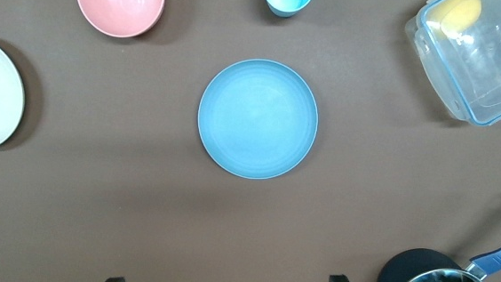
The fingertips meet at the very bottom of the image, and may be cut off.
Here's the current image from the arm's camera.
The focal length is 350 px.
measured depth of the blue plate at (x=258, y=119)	59 cm
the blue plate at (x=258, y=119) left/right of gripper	right
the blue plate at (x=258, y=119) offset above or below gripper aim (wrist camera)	up: 7 cm
